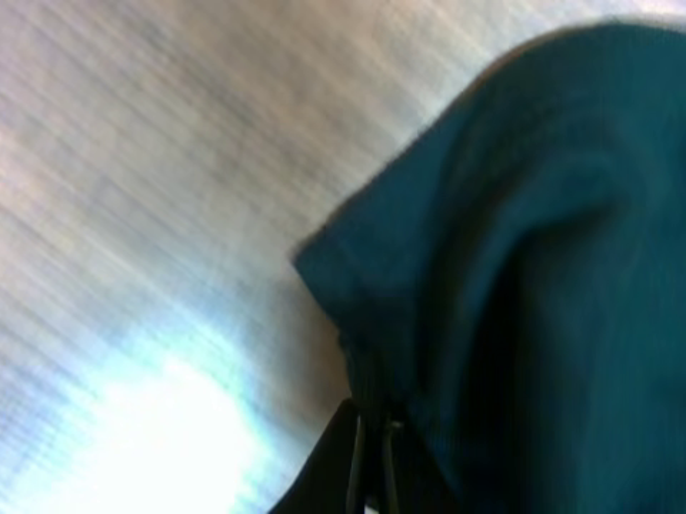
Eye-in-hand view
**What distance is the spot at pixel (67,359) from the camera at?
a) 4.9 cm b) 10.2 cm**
b

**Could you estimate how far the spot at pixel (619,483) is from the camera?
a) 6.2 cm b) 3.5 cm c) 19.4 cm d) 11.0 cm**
d

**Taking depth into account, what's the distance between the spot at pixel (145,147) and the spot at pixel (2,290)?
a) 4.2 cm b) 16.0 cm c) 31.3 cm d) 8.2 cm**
a

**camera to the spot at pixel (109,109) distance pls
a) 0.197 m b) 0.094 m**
b

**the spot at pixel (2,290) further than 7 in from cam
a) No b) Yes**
a

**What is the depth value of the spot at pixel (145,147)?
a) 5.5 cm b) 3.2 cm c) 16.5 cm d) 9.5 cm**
d

